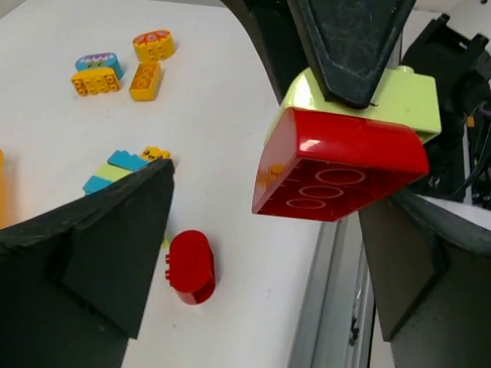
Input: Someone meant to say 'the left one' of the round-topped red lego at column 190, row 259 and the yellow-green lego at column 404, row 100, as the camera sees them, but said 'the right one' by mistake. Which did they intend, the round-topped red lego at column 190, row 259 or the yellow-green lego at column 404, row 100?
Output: The round-topped red lego.
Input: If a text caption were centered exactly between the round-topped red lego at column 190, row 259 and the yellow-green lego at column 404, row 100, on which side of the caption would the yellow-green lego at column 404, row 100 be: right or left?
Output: Right.
